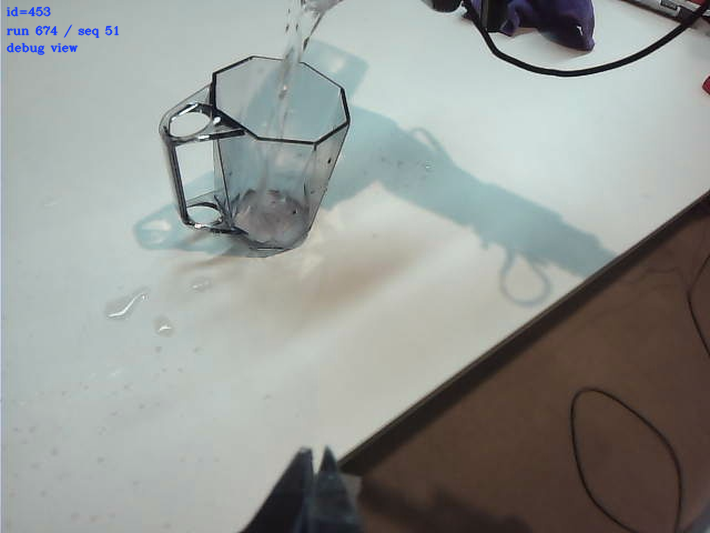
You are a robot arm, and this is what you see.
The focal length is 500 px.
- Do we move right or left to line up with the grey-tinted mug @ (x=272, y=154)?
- left
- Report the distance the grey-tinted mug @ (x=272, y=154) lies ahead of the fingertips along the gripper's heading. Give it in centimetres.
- 21.5 cm
